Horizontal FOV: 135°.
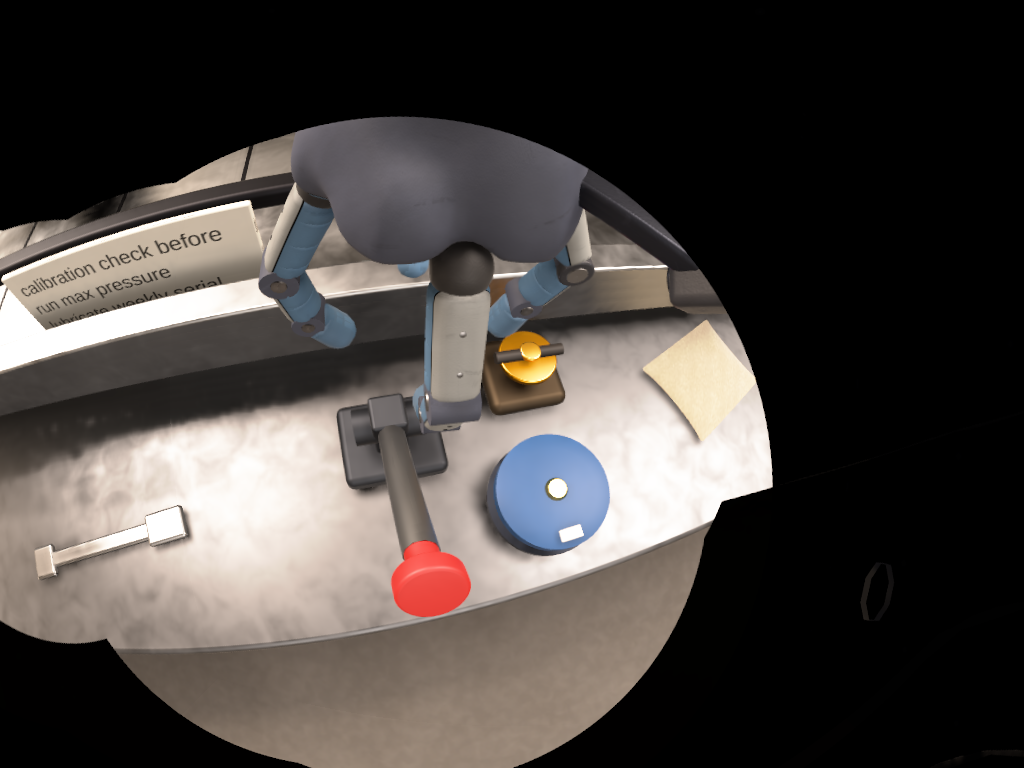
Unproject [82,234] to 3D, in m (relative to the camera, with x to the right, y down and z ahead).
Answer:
(-0.714, -0.249, 0.440)

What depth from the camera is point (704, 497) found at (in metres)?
0.753

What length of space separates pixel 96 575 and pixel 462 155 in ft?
2.798

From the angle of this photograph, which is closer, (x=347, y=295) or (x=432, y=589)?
(x=432, y=589)

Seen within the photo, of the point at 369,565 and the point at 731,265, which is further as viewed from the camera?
the point at 369,565

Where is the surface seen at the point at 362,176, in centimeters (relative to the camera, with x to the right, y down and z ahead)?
(-3.6, -4.9, 9.2)

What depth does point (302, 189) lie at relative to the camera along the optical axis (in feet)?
0.374

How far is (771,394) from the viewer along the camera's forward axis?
0.017 meters

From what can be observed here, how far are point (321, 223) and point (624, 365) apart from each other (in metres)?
0.772

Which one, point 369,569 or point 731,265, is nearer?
point 731,265

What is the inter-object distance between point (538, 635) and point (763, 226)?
1.587 meters

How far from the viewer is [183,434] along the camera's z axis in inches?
23.36

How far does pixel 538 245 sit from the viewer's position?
0.115 metres

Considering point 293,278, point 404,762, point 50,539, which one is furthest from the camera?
point 404,762

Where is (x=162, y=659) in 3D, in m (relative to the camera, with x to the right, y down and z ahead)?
(-1.233, 0.972, 0.962)

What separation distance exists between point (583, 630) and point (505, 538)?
1.014 metres

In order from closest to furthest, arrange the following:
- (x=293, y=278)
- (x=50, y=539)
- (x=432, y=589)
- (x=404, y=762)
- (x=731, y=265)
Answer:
(x=731, y=265), (x=293, y=278), (x=432, y=589), (x=50, y=539), (x=404, y=762)

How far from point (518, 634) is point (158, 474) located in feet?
3.992

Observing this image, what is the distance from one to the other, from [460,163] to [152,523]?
74.7 centimetres

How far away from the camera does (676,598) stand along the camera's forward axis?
1.488m

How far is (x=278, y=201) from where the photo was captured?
0.573 metres

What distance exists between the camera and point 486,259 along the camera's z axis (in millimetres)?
118

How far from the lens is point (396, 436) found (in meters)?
0.523
